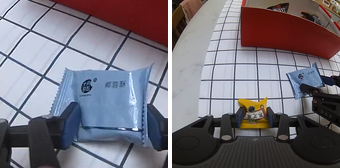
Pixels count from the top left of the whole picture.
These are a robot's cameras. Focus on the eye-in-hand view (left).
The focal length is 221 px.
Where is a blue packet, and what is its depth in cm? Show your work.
Position in the image: (108, 101)
Edges: (101, 69), (101, 140)
Size in pixels = 140 - 69 = 71 px
Actual size ≈ 4.7 cm
Depth = focal length · actual size / size in pixels = 221 · 4.7 / 71 = 14.6 cm
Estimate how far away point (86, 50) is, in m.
0.21
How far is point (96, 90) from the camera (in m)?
0.14
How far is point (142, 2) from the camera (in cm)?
17.9
